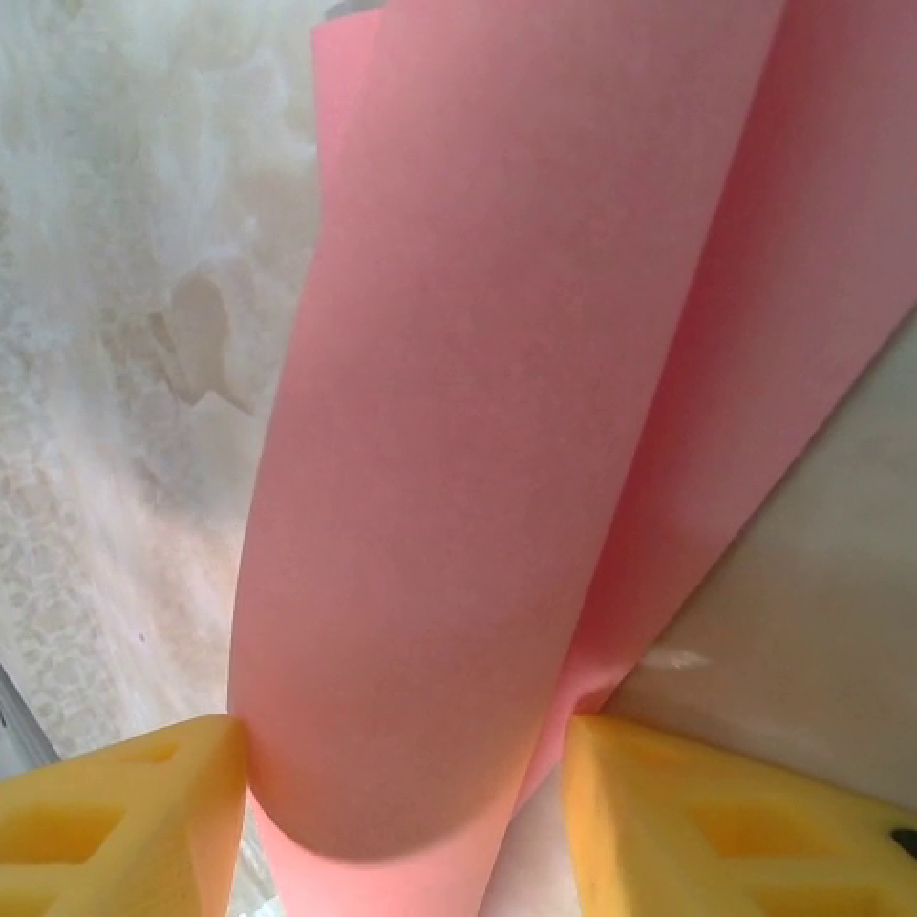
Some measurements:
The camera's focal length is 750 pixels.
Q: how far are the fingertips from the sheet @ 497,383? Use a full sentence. The gap from the gripper tips to the sheet @ 497,383 is around 4.9 cm.
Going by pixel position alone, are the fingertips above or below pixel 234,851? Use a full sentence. The fingertips appear above pixel 234,851 in the image.
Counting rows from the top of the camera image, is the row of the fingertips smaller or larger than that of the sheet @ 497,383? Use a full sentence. The row number is larger for the fingertips.
